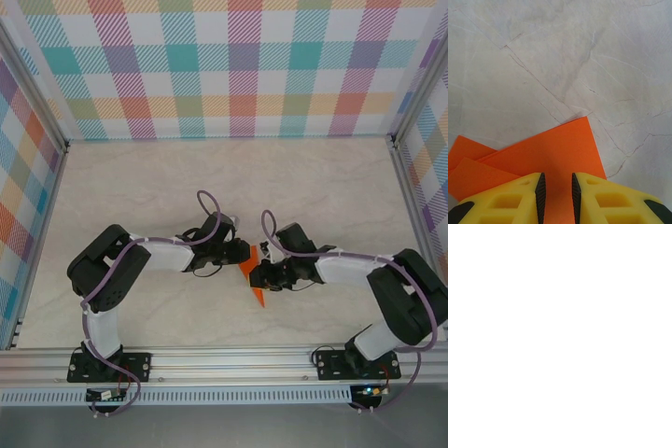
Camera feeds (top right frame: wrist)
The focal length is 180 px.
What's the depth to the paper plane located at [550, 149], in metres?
Roughly 0.100 metres from the viewpoint.

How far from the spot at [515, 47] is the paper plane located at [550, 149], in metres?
Around 0.056 metres, point to point.

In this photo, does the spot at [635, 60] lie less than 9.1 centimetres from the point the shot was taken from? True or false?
False

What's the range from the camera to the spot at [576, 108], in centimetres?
The depth is 11.2 centimetres.

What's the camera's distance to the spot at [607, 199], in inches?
It's about 2.8 inches away.

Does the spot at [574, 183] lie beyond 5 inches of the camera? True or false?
False

